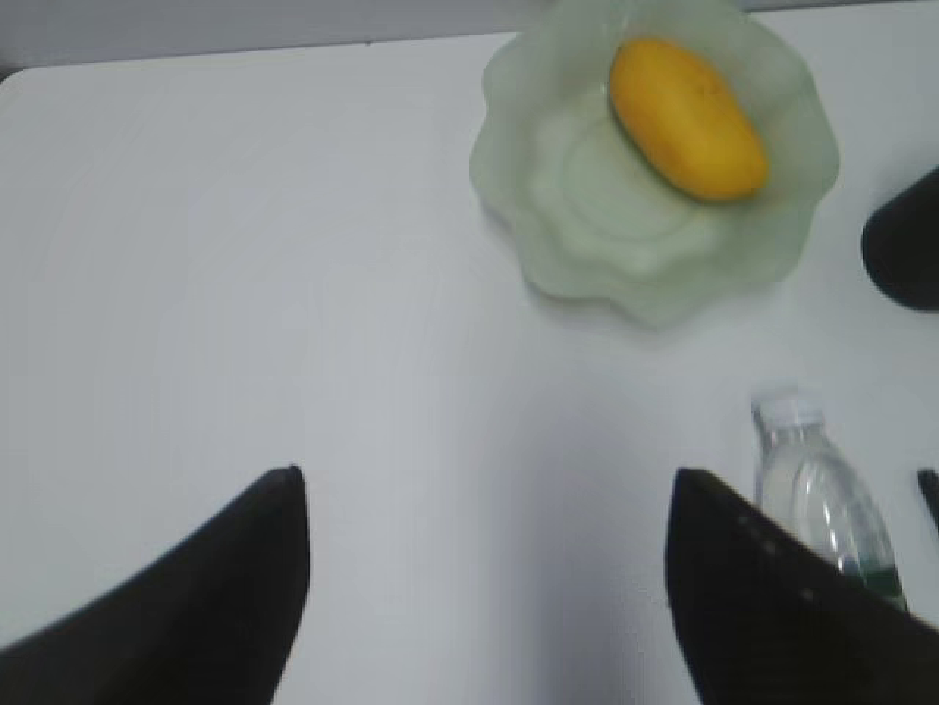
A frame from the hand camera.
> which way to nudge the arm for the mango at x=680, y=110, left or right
Right
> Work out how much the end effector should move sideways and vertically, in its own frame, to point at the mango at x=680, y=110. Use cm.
11.7 centimeters right; 4.2 centimeters up
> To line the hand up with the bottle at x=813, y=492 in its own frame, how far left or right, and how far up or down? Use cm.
17.6 centimeters right; 14.2 centimeters down
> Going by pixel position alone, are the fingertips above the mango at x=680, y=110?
No
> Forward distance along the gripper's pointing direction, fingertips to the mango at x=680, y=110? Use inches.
Around 13.4 inches
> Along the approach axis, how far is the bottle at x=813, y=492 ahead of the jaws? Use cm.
Around 22.7 centimeters
